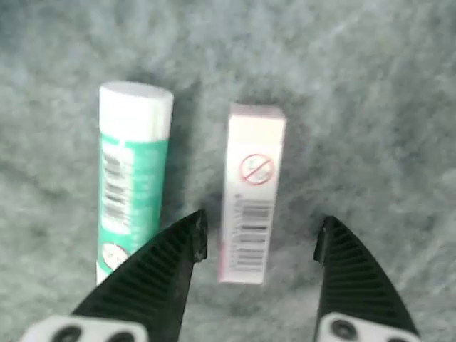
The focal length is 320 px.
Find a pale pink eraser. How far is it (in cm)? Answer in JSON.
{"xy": [251, 192], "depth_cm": 9.7}
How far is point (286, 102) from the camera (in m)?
0.102
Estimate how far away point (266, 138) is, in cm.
9.0
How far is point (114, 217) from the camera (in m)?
0.098
